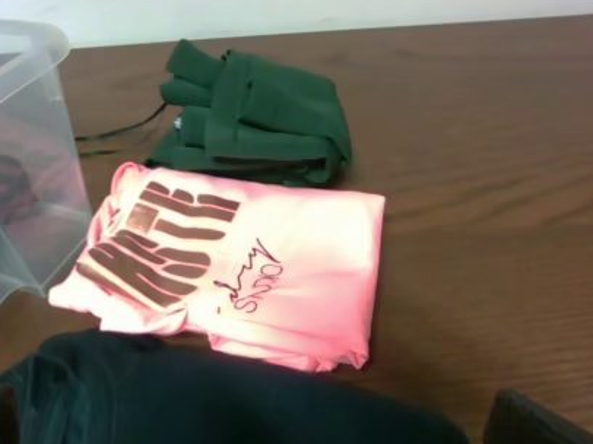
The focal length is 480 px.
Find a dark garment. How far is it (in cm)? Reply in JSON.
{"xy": [263, 132], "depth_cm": 30.6}
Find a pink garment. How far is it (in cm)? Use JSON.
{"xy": [228, 259], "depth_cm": 26.5}
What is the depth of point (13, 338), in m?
0.277
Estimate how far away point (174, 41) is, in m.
0.566
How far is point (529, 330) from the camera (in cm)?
25.7
